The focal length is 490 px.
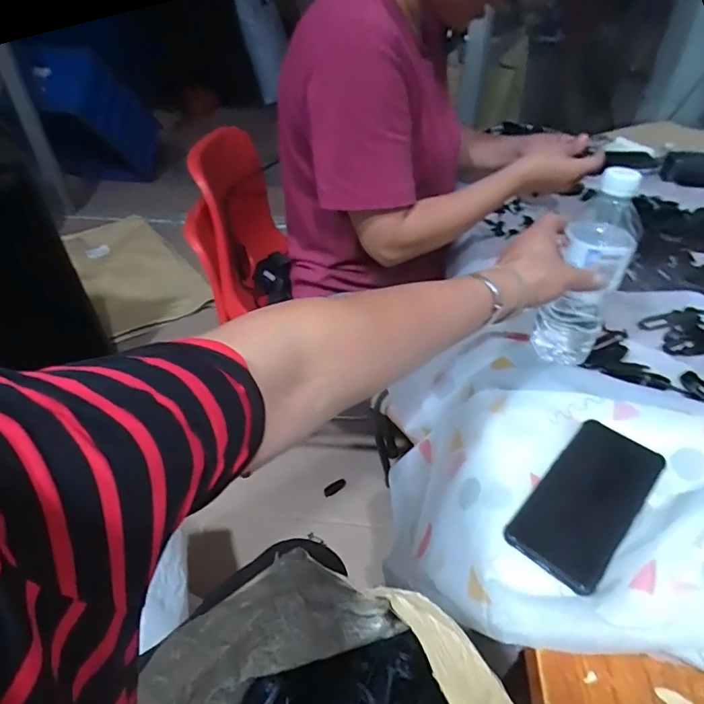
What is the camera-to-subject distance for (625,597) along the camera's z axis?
1.154 ft

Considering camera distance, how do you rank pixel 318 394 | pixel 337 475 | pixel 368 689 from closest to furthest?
pixel 318 394 → pixel 368 689 → pixel 337 475

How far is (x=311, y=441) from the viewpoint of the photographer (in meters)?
1.197

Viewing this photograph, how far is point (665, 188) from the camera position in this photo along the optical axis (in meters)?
0.910

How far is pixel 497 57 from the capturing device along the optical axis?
1.528 m

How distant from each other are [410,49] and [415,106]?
61 millimetres

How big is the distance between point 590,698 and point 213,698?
25.9cm

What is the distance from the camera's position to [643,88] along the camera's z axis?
179.9 cm

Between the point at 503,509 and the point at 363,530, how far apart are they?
660 millimetres

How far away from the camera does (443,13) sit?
0.621 metres

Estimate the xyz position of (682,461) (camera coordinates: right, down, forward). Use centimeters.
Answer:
(29.7, 9.8, 44.1)

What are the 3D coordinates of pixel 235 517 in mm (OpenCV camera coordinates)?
(-254, 362, 1075)

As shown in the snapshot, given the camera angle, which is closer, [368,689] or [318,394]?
[318,394]

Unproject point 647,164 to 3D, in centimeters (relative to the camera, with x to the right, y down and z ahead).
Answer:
(60.1, -38.1, 99.7)

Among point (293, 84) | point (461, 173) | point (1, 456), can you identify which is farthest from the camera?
point (461, 173)

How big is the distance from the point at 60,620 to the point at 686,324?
2.265ft

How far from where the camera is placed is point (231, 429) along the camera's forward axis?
253 mm

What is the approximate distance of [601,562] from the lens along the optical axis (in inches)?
15.17

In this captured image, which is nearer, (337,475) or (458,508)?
(458,508)

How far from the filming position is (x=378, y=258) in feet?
2.263

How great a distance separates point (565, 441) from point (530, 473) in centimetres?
5.1

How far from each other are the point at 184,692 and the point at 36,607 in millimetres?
235

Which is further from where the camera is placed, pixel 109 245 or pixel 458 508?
pixel 109 245
